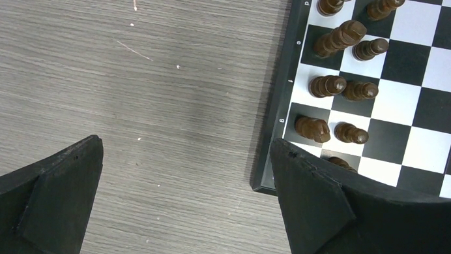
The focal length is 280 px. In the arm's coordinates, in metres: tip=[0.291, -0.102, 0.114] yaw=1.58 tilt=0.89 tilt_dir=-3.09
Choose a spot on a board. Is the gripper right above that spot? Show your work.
Board: at (410, 157)
Spot straight below the gripper: (193, 131)
Error right in the picture ≈ 0.172 m
Error up in the picture ≈ -0.019 m
Picture right, in the arm's axes = (cos(yaw), sin(yaw)) = (cos(1.58), sin(1.58)) = (-0.009, 1.000)
Picture up, in the arm's axes = (-sin(yaw), cos(yaw)) = (-1.000, -0.009)
Move = error right * picture right + error up * picture up = 0.172 * (-0.009, 1.000) + (-0.019) * (-1.000, -0.009) = (0.017, 0.172) m
New position = tip + move = (0.291, -0.102) + (0.017, 0.172) = (0.308, 0.070) m
Distance to move = sqrt(0.017^2 + 0.172^2) = 0.173 m
Lined up (within 0.02 m)? 0.173 >= 0.02, so no
